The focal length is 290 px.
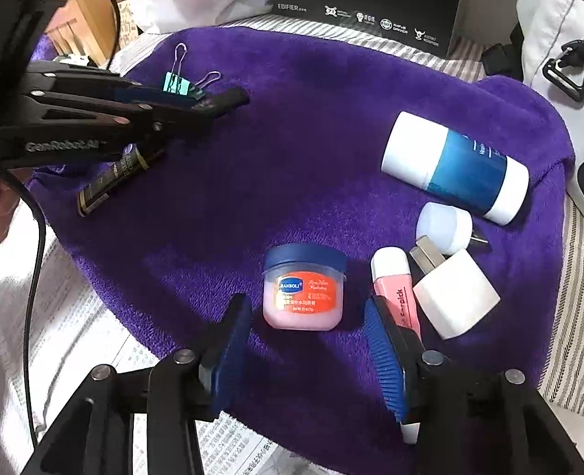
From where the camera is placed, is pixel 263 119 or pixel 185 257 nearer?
pixel 185 257

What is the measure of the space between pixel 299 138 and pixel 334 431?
6.31 inches

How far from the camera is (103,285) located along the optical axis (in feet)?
0.361

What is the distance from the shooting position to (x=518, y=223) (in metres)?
0.123

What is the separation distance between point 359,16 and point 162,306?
0.301m

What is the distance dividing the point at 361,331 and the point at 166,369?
0.084m

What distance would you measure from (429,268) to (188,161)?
0.507ft

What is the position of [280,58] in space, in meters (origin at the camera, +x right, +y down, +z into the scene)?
(-0.011, -0.138, 0.192)

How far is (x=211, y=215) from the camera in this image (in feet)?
0.514

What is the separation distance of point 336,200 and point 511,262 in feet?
0.332

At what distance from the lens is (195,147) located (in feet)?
0.596

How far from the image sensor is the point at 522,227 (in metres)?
0.119

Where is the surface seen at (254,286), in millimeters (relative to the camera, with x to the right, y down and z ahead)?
(-18, 23, 137)

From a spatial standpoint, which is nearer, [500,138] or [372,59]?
[500,138]

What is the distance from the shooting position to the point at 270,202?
15.5cm

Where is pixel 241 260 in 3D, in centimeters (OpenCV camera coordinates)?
(-2.5, 1.2, 14.3)

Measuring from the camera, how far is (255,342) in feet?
0.411

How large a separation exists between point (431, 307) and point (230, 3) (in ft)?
1.190

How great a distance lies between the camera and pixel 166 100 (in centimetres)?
15.9

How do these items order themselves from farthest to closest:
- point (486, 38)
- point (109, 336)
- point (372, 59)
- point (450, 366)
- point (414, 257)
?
point (486, 38), point (372, 59), point (109, 336), point (414, 257), point (450, 366)

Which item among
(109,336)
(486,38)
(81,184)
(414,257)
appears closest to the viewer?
(414,257)

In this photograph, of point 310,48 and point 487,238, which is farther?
point 310,48

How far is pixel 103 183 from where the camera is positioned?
0.554 ft
